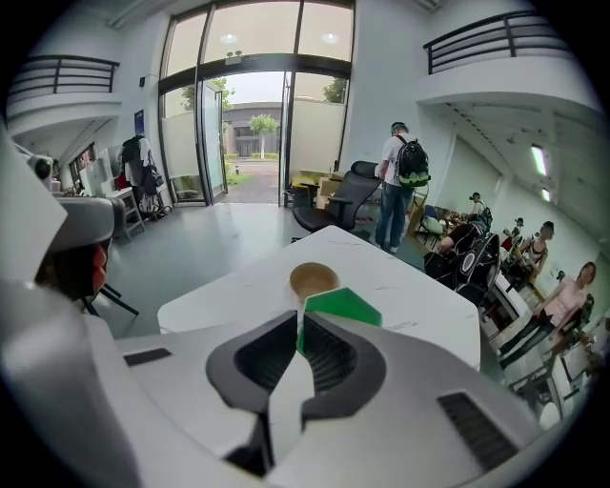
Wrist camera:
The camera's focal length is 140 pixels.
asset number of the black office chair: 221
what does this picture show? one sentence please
a wide fisheye view over a gripper facing a white table with a round brown object and a green piece on it, in a bright room with people and an open glass door.
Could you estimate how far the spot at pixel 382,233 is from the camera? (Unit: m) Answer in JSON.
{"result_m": 1.83}
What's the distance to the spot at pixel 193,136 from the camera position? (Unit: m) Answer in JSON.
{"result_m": 1.92}
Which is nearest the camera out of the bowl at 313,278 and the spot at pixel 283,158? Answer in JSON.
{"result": "bowl at 313,278"}
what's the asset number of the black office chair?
the black office chair's asset number is 221.
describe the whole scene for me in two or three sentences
a gripper with black jaws is in the foreground, above a white tabletop. behind it there's a black office chair and a person in jeans wearing a backpack, near a tall glass entrance that opens to the outside. more people are on the right side of the room, and there are railings up high on both sides.
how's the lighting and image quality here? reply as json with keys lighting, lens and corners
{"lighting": "bright, with daylight coming through the doorway", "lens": "fisheye, strongly distorted", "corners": "dark"}
